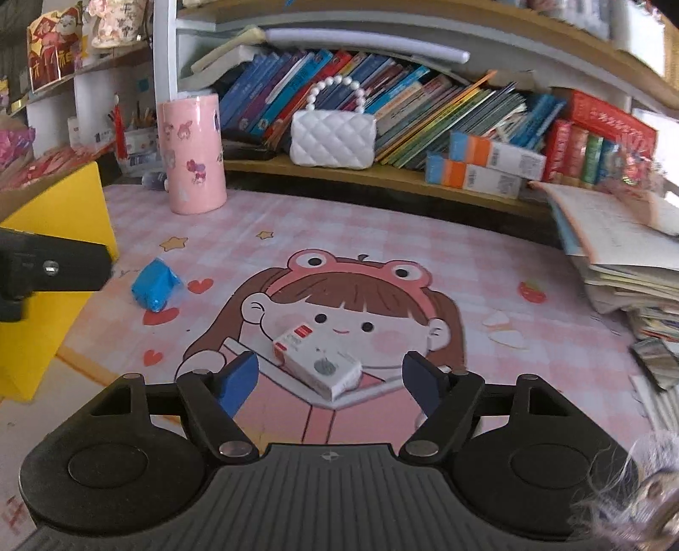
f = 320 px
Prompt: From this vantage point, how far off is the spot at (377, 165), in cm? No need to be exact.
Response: 47 cm

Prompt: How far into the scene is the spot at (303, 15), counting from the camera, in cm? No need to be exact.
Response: 40 cm

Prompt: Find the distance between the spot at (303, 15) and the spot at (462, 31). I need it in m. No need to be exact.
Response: 0.27 m

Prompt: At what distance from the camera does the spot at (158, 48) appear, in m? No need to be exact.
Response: 0.37 m

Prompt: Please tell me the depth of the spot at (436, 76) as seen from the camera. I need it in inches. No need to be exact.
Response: 16 in

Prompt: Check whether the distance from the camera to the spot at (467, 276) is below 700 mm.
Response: yes

